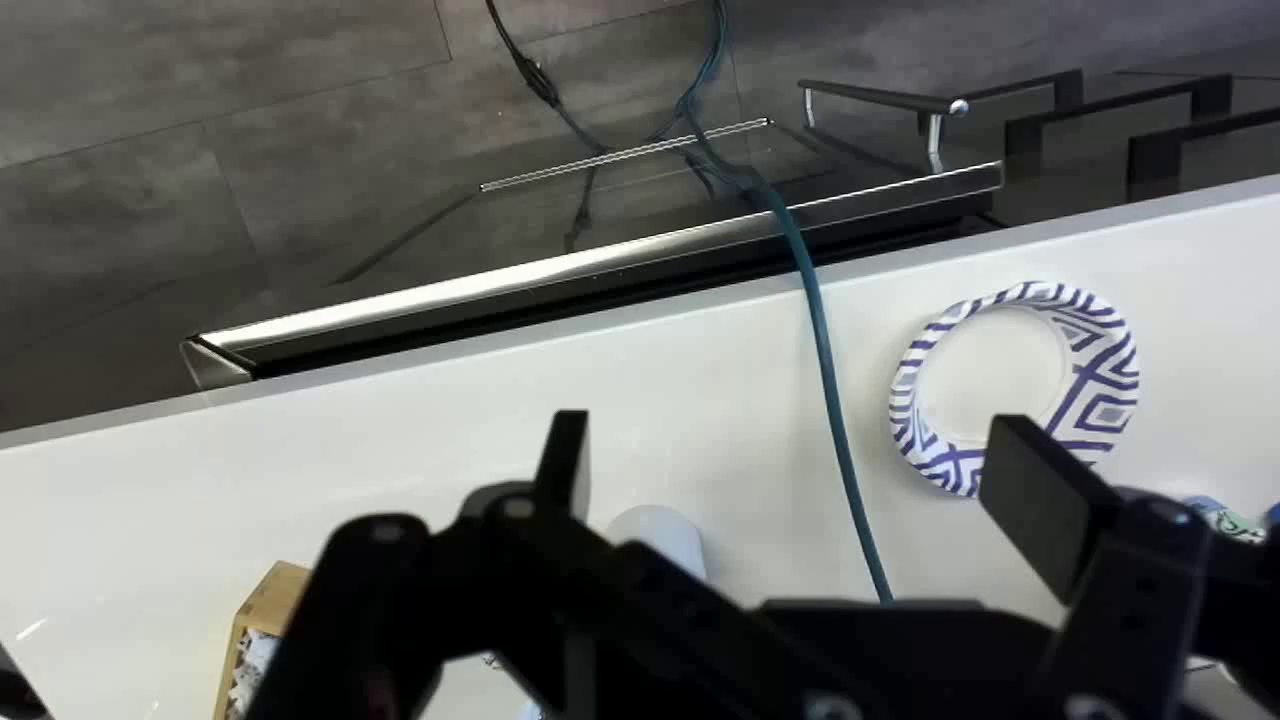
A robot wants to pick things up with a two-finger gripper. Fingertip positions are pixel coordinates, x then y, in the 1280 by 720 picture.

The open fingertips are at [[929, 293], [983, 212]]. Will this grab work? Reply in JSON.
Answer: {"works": false, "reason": "finger_hits_object"}

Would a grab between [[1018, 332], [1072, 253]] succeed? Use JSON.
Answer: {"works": true}

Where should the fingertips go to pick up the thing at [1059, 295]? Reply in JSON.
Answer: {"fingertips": [[1034, 334], [1102, 278]]}

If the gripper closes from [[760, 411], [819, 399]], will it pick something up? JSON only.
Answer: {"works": false, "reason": "finger_hits_object"}

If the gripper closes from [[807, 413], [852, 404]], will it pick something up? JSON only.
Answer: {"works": true}

